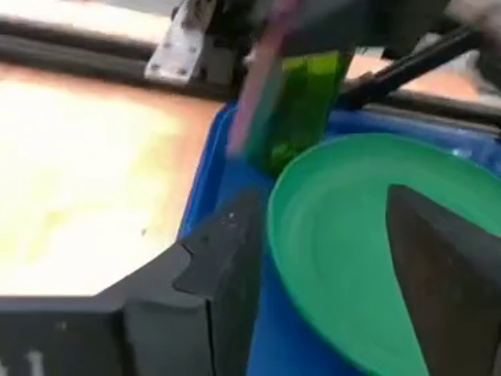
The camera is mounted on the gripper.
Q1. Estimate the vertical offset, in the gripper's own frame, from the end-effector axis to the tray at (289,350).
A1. Down 7.2 inches.

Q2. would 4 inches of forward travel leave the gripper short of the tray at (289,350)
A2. Yes.

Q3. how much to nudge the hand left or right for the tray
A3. Left 0.3 inches.

